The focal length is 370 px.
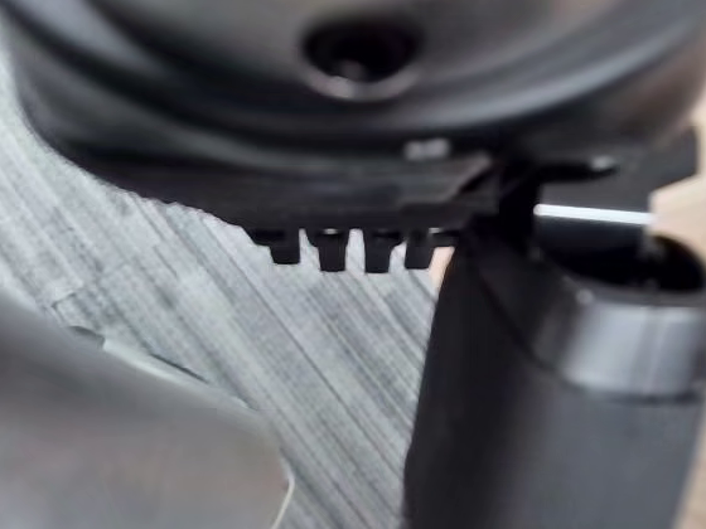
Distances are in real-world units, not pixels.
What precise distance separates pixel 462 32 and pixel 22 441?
137mm

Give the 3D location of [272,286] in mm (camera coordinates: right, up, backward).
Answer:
(-98, -29, -462)

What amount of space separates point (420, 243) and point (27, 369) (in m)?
0.140

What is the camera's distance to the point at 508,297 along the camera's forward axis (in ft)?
0.158

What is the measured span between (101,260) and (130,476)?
1.196ft

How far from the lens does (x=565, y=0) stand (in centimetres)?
4.0

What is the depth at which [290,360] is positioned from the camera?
444 millimetres

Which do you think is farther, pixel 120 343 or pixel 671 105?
pixel 120 343

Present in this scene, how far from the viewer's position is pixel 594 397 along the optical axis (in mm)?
39

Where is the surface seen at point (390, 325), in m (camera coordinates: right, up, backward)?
(0.049, -0.082, -0.486)

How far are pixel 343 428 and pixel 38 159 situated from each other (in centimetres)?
46.4

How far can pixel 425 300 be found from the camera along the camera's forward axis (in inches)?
19.97

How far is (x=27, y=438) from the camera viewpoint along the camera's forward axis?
0.332 feet

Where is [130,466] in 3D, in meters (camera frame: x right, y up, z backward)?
(-0.079, -0.072, -0.129)

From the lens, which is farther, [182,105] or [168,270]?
[168,270]

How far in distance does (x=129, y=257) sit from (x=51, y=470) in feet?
1.229

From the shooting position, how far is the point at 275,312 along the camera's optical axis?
17.87 inches

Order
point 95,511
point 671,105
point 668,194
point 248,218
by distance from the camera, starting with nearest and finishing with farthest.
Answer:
point 671,105, point 248,218, point 95,511, point 668,194

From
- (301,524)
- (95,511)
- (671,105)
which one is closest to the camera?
(671,105)

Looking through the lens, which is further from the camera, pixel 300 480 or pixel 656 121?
pixel 300 480

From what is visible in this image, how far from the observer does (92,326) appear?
1.317ft

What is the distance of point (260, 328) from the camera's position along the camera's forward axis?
1.459 feet
